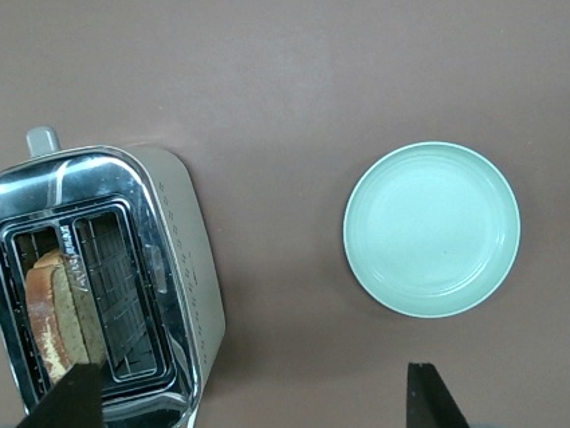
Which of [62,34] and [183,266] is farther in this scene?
[62,34]

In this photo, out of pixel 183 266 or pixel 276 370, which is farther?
pixel 276 370

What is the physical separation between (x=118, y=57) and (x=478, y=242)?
0.46 m

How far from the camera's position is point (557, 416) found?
0.63 metres

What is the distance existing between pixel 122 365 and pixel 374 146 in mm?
346

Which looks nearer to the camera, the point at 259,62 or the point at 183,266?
the point at 183,266

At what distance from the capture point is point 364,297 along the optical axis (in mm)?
614

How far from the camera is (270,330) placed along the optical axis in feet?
2.03

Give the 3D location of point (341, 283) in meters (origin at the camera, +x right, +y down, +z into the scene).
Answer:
(0.066, 0.080, 0.612)

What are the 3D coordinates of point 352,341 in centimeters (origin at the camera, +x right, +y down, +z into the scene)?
(7.9, 14.9, 62.1)

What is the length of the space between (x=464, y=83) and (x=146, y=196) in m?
0.38

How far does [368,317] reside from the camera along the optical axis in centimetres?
61.7

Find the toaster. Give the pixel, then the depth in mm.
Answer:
(110,281), 470 mm

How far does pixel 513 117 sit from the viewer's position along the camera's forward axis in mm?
585

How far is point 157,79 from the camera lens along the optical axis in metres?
0.58

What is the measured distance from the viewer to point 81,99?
0.59m

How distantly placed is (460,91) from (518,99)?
6.7 cm

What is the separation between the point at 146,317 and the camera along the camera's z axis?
432 mm
